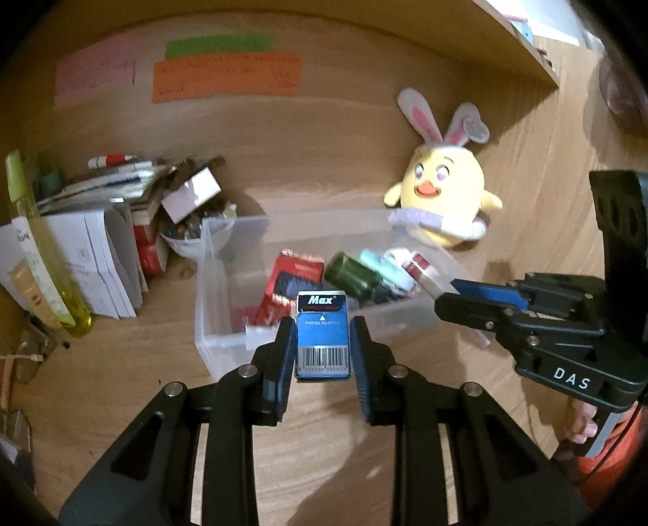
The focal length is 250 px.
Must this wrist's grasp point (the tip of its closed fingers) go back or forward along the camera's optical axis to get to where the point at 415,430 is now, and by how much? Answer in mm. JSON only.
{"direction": "back", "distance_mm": 78}

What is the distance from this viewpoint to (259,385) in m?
0.076

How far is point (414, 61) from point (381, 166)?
0.702ft

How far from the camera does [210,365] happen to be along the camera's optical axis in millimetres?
151

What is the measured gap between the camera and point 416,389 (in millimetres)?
68

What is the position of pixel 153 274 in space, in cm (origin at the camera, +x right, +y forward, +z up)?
(-22.9, 27.8, -1.7)

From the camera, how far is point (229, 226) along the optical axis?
261 millimetres

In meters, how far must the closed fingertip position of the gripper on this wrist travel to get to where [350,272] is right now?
0.141

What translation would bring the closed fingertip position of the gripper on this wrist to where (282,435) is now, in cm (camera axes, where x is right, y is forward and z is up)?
(-3.2, 2.9, -10.2)

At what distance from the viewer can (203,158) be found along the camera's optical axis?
11.86 inches

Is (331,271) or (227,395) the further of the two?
(331,271)

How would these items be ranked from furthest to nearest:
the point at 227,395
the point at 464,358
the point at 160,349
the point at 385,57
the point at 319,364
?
the point at 385,57
the point at 464,358
the point at 160,349
the point at 319,364
the point at 227,395

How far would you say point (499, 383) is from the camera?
202 mm

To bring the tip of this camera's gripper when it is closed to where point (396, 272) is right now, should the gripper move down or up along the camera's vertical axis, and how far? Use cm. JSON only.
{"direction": "up", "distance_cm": 2.2}

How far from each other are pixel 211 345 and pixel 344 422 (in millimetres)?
124

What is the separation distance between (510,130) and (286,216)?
396 millimetres

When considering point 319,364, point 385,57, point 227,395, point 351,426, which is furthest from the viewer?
point 385,57

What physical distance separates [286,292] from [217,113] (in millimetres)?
258

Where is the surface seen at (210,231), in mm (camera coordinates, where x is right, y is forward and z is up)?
(-125, 254, 34)

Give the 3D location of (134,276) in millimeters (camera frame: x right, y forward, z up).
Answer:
(-213, 221, -17)

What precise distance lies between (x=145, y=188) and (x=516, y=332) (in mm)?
301

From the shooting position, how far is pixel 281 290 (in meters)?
0.230

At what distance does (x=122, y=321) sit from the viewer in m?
0.211

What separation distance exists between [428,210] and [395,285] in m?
0.152

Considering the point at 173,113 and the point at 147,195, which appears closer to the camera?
the point at 147,195

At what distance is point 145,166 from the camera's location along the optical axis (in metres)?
0.224

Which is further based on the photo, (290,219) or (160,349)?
(290,219)
